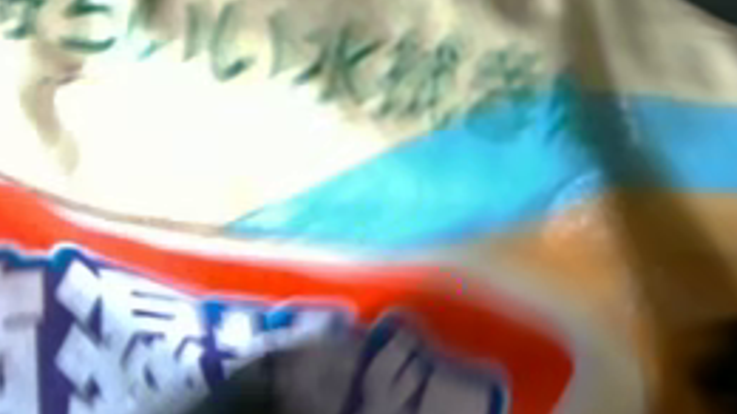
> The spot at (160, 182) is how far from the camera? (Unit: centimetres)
9.9 centimetres
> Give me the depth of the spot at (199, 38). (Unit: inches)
3.9 inches
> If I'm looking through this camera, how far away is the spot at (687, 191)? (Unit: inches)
3.6 inches
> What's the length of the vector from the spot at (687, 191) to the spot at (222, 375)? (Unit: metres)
0.051 metres
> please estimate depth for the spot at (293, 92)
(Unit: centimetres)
9.6 centimetres
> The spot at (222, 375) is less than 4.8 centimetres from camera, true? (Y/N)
N
